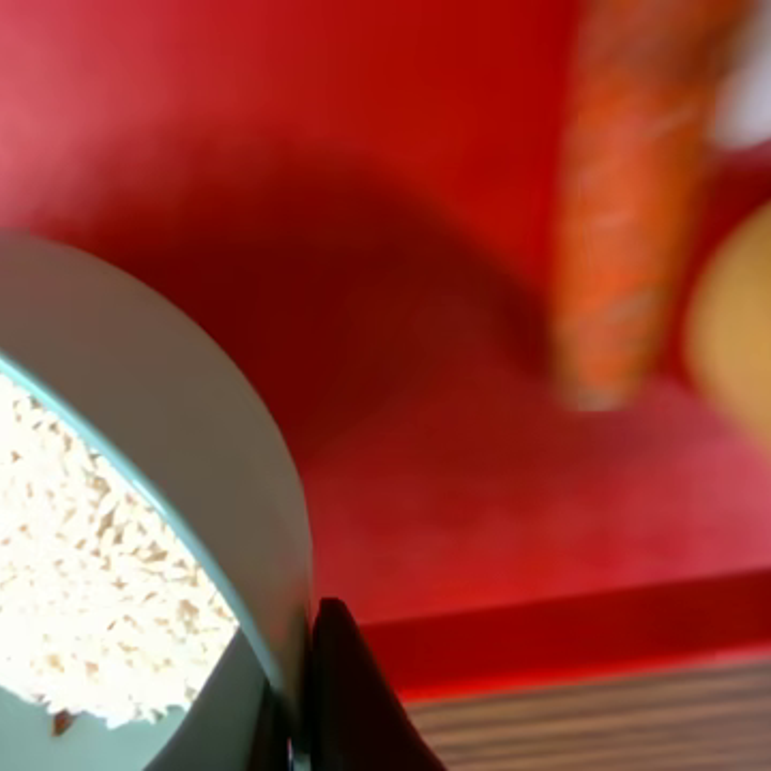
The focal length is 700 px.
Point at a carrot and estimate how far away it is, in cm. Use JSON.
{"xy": [654, 46], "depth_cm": 10.8}
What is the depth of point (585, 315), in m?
0.134
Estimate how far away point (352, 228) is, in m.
0.146
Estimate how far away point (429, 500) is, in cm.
17.0
